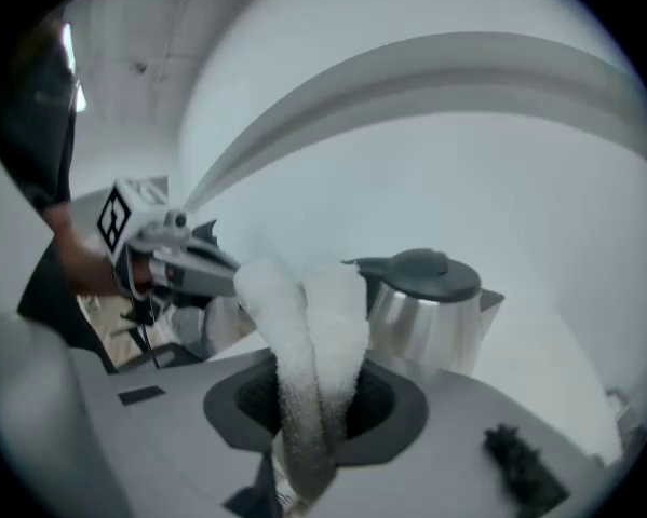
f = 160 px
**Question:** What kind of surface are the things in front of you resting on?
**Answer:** They are resting on a smooth, light grey surface beside a white wall.

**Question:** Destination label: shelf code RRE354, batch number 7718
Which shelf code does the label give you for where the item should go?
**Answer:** RRE354

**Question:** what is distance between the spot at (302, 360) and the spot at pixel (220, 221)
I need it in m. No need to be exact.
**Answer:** approx. 1.91 m

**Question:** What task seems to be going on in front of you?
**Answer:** Handling a fluffy white item with grippers

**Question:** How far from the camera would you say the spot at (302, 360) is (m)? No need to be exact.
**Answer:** approx. 0.07 m

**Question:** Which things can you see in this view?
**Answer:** A metal kettle with a dark lid, a fluffy white item, a dark angular holder, another gripper with a marker cube, and a person's arm

